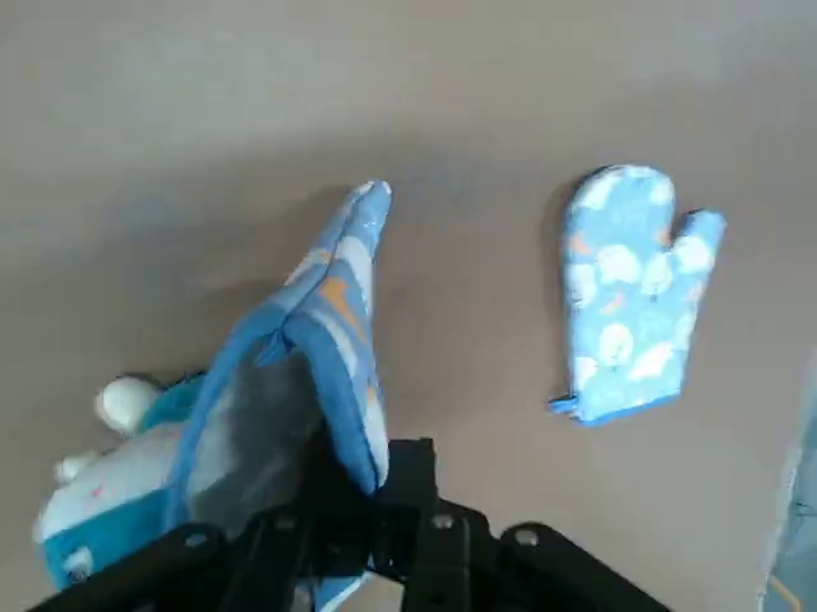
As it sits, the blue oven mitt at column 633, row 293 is 2.3 cm tall.
